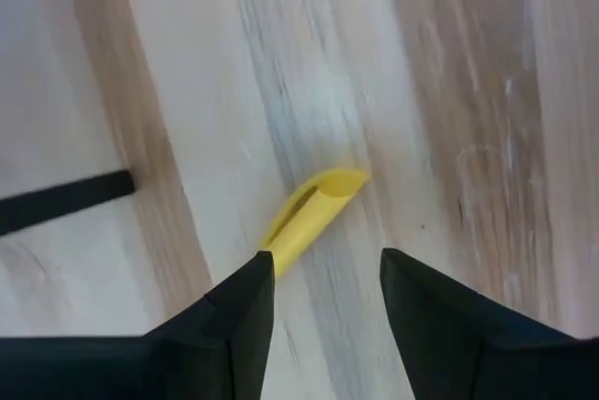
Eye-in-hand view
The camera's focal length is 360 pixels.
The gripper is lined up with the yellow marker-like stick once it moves 0.4 cm to the left and 0.7 cm up.
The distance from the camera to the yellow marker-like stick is 13.5 cm.
